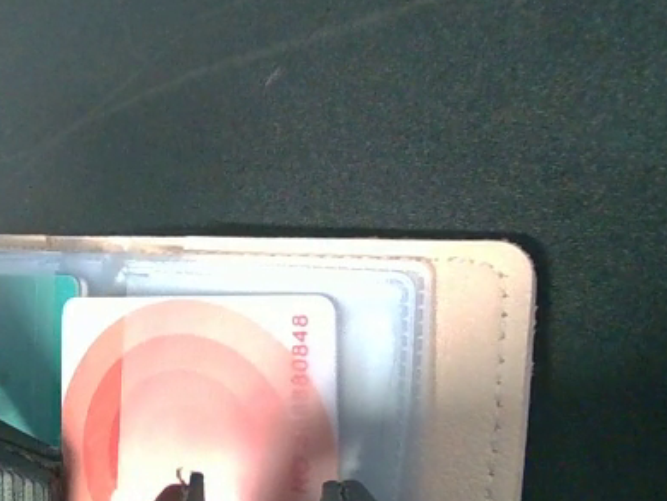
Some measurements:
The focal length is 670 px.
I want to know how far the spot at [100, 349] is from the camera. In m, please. 0.114 meters.
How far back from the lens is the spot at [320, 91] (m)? 0.110 meters.
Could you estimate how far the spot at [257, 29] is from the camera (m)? 0.117 meters.
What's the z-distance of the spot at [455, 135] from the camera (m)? 0.097 meters.
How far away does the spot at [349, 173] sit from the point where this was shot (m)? 0.106 meters.
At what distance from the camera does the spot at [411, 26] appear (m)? 0.102 meters.
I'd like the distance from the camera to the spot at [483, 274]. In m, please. 0.090 meters.
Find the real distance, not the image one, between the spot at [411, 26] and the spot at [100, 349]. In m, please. 0.074 meters.
